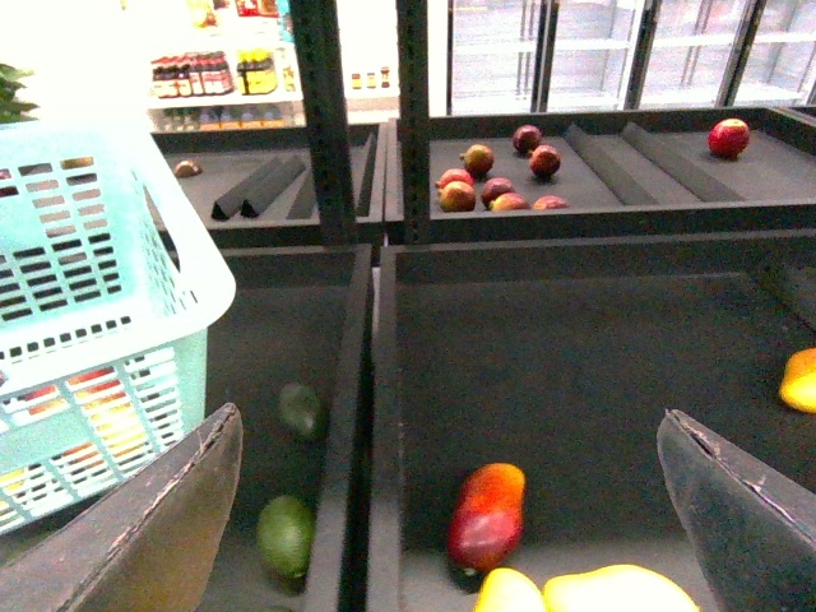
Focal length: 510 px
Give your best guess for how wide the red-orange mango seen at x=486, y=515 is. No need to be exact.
0.06m
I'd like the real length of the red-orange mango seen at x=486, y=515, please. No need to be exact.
0.11m
